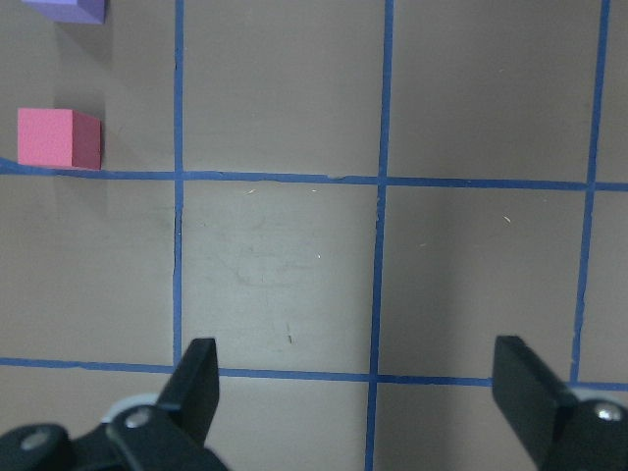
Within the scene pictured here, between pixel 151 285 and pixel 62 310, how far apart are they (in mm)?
116

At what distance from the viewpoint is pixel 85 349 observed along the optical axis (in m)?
0.562

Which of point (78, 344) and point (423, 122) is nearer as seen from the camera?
point (423, 122)

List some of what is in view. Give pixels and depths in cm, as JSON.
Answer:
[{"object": "pinkish-red block", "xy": [58, 137], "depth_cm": 48.1}]

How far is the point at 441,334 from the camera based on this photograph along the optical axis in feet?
1.799

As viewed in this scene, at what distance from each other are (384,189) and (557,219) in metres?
0.205

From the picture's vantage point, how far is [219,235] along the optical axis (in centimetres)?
54.5

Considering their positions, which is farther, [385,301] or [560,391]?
[385,301]

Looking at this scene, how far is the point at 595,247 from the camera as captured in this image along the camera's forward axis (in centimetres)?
53.5

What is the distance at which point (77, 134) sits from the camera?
1.606 ft

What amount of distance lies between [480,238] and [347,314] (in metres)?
0.179

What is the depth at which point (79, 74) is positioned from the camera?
1.745 ft

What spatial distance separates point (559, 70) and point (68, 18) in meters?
0.555

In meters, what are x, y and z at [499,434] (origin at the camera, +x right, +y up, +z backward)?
(0.216, -0.244, -0.558)

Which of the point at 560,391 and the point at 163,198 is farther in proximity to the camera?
the point at 163,198

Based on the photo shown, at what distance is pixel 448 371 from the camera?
55.2 cm

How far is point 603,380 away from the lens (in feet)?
1.800

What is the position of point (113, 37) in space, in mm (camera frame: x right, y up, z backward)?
(-241, 226, -527)
